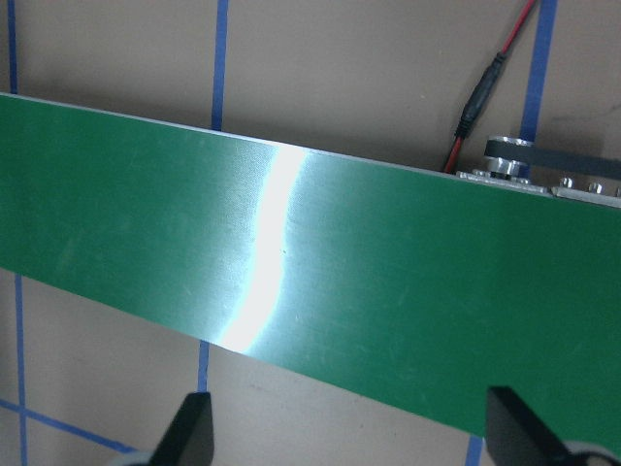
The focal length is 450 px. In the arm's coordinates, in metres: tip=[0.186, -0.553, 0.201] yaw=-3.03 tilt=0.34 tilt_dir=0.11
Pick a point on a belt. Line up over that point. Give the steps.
Belt: at (368, 292)
Where the gripper would land: (400, 309)
Offset right in the picture ≈ -0.020 m
Offset up in the picture ≈ 0.009 m
Picture right, in the arm's axes = (cos(yaw), sin(yaw)) = (cos(-3.03), sin(-3.03)) = (-0.994, -0.111)
Picture up, in the arm's axes = (-sin(yaw), cos(yaw)) = (0.111, -0.994)
Move = offset right · picture right + offset up · picture up = -0.020 · (-0.994, -0.111) + 0.009 · (0.111, -0.994) = (0.021, -0.007) m
Target = tip + move = (0.186, -0.553) + (0.021, -0.007) = (0.207, -0.560) m
Length of the move = √(0.021² + (-0.007)²) = 0.022 m
Lined up already (within 0.02 m)? 0.022 ≥ 0.02, so no
